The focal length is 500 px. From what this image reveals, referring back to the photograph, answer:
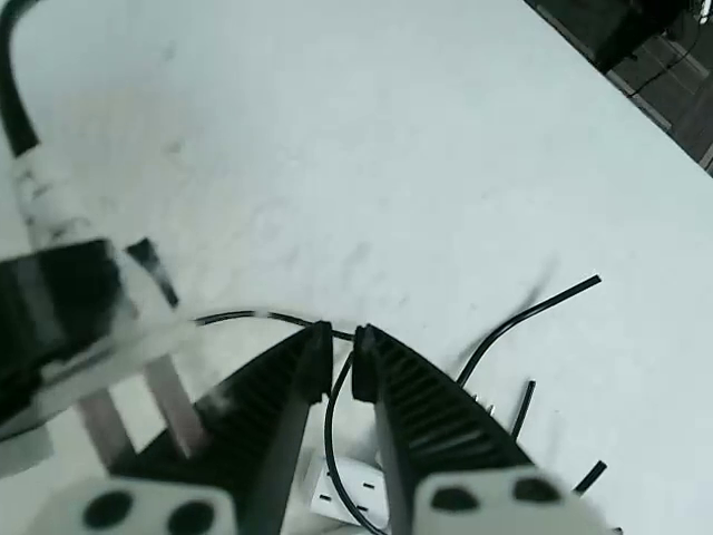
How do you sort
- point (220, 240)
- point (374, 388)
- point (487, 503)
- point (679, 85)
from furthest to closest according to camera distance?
1. point (679, 85)
2. point (220, 240)
3. point (374, 388)
4. point (487, 503)

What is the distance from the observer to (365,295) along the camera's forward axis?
31.5cm

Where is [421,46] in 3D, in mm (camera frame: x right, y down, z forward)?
(39, -159, 361)

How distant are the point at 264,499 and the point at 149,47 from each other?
31.8 centimetres

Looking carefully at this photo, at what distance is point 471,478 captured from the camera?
77 mm

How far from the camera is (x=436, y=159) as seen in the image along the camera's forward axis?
34.5 centimetres

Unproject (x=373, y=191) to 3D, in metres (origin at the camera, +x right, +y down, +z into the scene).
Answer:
(0.004, -0.051, 0.331)

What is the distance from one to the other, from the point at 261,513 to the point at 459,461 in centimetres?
3.4

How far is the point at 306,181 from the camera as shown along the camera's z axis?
32.2 cm

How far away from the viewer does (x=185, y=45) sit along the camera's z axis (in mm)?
324

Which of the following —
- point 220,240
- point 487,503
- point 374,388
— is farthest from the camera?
point 220,240

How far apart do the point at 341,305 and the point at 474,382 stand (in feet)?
0.320

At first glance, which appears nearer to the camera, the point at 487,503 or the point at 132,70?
the point at 487,503

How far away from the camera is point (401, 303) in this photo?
0.319m

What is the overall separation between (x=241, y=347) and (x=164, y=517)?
228 millimetres

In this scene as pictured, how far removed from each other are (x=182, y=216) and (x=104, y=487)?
0.809 feet

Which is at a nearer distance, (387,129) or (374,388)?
(374,388)

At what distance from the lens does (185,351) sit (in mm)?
286

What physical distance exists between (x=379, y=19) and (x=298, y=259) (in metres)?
0.185

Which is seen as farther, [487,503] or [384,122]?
[384,122]

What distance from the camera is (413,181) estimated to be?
13.31 inches

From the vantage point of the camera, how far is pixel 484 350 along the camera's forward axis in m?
0.320

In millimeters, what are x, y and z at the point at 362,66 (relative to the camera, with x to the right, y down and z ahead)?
(-3, -139, 348)
